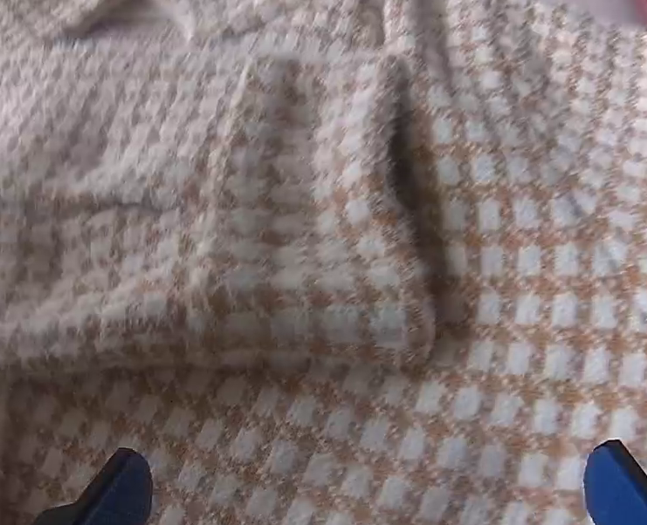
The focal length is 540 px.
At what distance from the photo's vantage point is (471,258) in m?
0.154

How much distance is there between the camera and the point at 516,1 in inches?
7.99

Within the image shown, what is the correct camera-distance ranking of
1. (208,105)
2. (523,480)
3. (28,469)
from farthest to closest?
(208,105) > (28,469) > (523,480)

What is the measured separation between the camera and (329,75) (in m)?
0.193

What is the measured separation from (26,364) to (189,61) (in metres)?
0.130

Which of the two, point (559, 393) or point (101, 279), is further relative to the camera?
point (101, 279)

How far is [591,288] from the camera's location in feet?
0.445

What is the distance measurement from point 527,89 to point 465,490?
0.138m

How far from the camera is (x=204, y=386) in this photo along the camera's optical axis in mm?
157

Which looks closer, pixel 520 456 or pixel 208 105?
pixel 520 456

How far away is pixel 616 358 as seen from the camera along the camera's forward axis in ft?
0.412

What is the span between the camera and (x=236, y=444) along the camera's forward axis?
146 millimetres

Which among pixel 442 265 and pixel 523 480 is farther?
pixel 442 265

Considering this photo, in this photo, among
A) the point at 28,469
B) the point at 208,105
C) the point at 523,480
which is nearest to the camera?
the point at 523,480

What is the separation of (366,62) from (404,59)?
0.014m

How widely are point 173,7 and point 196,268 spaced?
0.165m

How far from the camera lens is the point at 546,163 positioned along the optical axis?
0.518 ft

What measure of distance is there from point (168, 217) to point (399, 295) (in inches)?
3.11

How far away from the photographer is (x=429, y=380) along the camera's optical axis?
0.145 m

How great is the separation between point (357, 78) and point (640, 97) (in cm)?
10.4

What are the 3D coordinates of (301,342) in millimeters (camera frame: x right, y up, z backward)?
(-6, -22, -147)

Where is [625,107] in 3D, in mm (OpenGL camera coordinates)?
(107, 58, -166)

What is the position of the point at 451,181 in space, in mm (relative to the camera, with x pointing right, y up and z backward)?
(39, 25, -163)
